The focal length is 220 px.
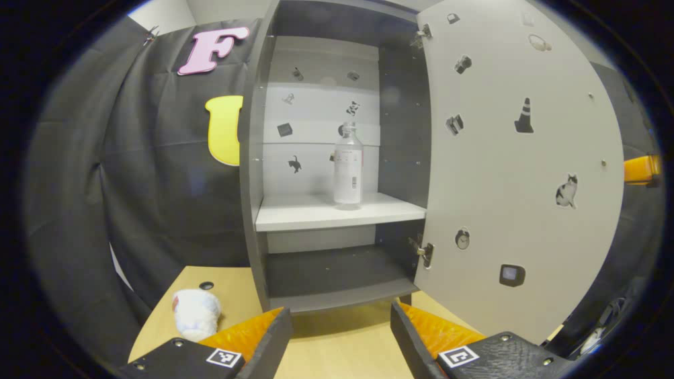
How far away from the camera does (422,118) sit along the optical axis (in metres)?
0.448

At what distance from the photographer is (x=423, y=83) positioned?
42.3 cm

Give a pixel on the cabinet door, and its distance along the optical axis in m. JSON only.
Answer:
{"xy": [517, 158], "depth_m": 0.212}

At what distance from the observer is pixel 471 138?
0.295 meters

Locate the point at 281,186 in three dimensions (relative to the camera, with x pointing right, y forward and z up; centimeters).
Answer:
(-16.2, 60.8, 1.1)

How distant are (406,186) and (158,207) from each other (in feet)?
2.815

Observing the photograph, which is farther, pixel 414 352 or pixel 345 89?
pixel 345 89

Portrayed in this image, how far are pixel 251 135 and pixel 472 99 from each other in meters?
0.366

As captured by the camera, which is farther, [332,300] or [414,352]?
[332,300]

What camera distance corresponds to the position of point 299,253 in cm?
59.7

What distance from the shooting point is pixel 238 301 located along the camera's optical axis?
509 millimetres

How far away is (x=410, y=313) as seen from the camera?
117 mm

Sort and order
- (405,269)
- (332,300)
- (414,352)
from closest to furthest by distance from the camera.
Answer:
(414,352), (332,300), (405,269)

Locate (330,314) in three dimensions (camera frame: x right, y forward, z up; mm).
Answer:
(-20, 487, -380)

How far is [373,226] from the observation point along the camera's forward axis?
2.199 feet

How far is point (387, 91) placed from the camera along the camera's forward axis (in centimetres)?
59.3

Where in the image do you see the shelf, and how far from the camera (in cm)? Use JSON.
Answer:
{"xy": [328, 213], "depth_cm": 40.6}

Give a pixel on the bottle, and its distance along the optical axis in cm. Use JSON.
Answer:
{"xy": [347, 167], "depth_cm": 43.0}

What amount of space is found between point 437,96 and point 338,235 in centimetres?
50.8

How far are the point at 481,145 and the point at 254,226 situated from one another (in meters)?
0.385
